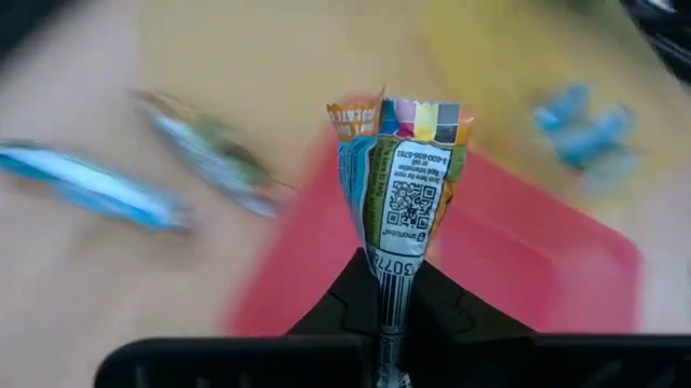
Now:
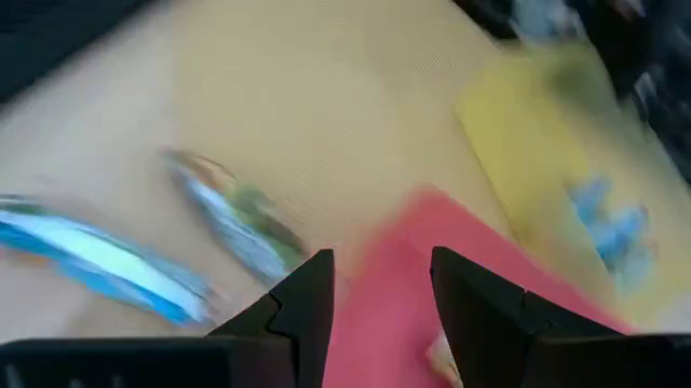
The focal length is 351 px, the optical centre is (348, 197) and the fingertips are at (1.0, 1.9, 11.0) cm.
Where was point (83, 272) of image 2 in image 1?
[72, 193]
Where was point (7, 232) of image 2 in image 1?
[9, 162]
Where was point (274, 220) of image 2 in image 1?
[233, 143]
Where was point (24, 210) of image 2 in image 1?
[18, 145]
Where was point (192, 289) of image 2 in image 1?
[165, 203]
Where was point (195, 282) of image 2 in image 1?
[169, 199]
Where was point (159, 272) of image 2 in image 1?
[133, 189]
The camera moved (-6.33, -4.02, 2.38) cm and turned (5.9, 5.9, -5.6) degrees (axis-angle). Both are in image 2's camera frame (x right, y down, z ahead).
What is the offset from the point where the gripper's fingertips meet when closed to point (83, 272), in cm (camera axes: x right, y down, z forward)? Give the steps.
Same point in image 1: (72, 193)
Lens distortion: small
Without the rotation = (72, 193) rotated by (-5.9, -5.9, 5.6) degrees = (8, 199)
Disparity in x = 8 − 83 = -75 px
Pixels from centre = 8 − 348 = -340 px
Depth = (focal length × move right − pixels from centre × move ahead) / disparity = (351 × (-6.33) − (-340) × 2.38) / (-75) = (-2221.83 − (-809.2)) / (-75) = -1412.63 / (-75) = 18.8 cm
Right of the camera ≈ -14.4 cm
Down from the camera ≈ 4.1 cm
Offset = (right, down, depth) − fingertips = (-14.4, 4.1, 18.8) − (1.0, 1.9, 11.0) = (-15.4, 2.2, 7.8) cm
Between the fingers? no
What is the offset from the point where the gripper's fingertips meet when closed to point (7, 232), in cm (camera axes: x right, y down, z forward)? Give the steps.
Same point in image 1: (9, 162)
Lens distortion: small
Without the rotation = (9, 162) rotated by (-5.9, -5.9, 5.6) degrees = (-60, 158)
Disparity in y = 158 − 232 = -74 px
Pixels from centre = 158 − 197 = -39 px
Depth = (focal length × move down − pixels from centre × move ahead) / disparity = (351 × (-4.02) − (-39) × 2.38) / (-74) = (-1411.02 − (-92.82)) / (-74) = -1318.2 / (-74) = 17.8 cm
Right of the camera ≈ -17.6 cm
Down from the camera ≈ 1.8 cm
Offset = (right, down, depth) − fingertips = (-17.6, 1.8, 17.8) − (1.0, 1.9, 11.0) = (-18.6, -0.1, 6.8) cm
Between the fingers? no
